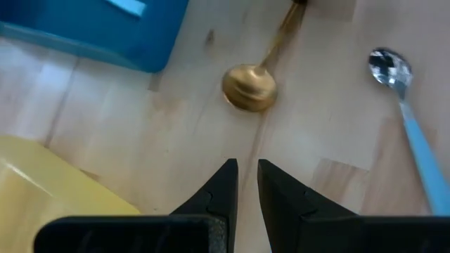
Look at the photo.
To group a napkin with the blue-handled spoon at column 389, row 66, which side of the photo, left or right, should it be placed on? Right.
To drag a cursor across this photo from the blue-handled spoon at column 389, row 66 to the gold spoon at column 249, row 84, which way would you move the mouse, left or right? Left.
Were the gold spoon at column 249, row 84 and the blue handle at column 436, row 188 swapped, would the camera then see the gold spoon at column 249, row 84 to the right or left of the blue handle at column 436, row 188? Right.
